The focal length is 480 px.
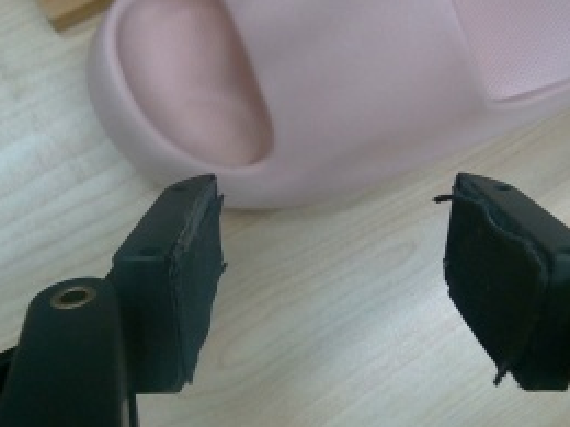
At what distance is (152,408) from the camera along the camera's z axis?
19.9cm

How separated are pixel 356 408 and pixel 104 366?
0.560 feet

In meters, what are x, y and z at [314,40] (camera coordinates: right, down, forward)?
(0.010, -0.059, 0.163)

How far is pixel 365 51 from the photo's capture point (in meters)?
0.162

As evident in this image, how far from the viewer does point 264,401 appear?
0.205 meters

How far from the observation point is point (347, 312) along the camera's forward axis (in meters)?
0.215

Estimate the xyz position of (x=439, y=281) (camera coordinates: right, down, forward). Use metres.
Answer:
(0.073, 0.032, 0.222)

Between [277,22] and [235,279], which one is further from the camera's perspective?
[235,279]

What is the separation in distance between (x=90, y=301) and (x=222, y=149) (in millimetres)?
123

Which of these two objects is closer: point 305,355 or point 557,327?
point 557,327

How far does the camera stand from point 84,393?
57 millimetres

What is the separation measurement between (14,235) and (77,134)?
0.167ft

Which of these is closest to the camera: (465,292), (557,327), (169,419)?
(557,327)

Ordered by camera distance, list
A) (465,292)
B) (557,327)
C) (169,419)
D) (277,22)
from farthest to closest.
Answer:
(169,419) > (277,22) > (465,292) > (557,327)

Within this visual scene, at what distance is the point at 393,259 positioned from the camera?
22.2 cm

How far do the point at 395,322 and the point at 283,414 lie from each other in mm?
65

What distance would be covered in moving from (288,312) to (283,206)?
0.159ft

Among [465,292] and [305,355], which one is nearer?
[465,292]

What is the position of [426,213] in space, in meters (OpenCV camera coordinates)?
(0.068, 0.000, 0.227)

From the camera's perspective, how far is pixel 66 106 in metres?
0.216

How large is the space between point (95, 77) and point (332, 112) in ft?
0.315

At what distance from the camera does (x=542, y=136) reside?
0.241 metres

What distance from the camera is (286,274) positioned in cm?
21.5
